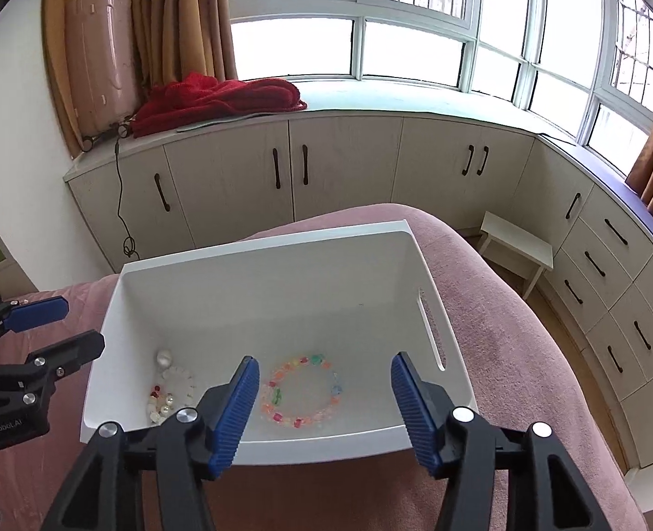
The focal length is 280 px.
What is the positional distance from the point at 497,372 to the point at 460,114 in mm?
923

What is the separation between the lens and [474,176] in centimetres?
99.0

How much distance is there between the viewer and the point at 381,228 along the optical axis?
0.243m

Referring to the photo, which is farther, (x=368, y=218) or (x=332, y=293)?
(x=368, y=218)

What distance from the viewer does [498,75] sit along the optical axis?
126.4 centimetres

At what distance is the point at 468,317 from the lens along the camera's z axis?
277 mm

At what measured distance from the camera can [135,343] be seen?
0.235 m

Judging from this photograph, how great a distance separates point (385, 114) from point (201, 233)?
2.262 feet

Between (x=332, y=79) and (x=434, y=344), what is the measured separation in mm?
1358

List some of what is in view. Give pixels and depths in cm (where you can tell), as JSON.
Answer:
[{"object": "small white stool", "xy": [515, 246], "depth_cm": 92.9}, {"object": "red blanket", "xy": [221, 99], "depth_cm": 65.4}, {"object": "white bead bracelet", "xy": [174, 387]}, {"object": "colourful bead bracelet", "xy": [301, 391]}, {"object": "white plastic bin", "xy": [262, 260], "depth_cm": 24.6}, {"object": "pink suitcase", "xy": [97, 57]}]

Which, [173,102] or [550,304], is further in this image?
[550,304]

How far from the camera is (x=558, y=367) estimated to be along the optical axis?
0.220 metres

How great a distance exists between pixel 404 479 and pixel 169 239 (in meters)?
0.922

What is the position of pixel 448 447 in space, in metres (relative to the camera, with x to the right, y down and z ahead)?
(0.034, 0.049, 0.060)

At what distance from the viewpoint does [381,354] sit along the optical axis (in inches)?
10.47

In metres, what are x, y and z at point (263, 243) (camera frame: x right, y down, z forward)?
(-0.055, -0.020, 0.241)

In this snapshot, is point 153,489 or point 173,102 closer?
point 153,489

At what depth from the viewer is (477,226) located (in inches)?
47.24
